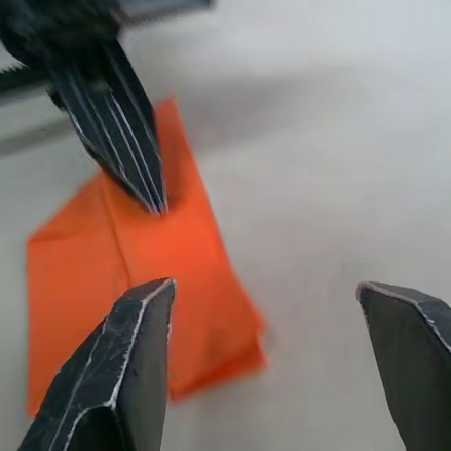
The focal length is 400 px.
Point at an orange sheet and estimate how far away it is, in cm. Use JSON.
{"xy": [102, 247], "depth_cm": 15.3}
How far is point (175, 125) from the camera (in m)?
0.187
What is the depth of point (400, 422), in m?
0.082
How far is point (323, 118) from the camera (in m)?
0.186
